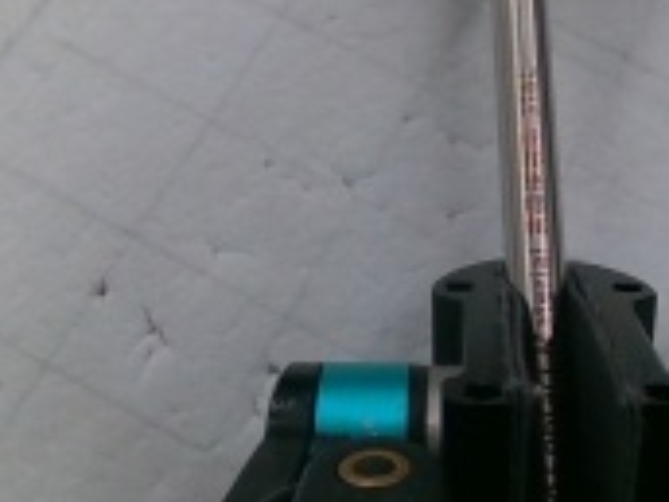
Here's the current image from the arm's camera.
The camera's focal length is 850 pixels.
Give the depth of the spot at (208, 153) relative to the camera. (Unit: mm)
123 mm
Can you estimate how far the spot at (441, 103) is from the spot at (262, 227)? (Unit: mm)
32 mm
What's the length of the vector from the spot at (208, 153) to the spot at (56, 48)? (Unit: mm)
28 mm
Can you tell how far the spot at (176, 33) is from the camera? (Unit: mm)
130 mm
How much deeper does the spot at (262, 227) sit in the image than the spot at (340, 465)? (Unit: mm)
52 mm
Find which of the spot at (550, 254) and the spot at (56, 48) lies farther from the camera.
The spot at (56, 48)
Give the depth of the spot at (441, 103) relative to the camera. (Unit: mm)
124 mm
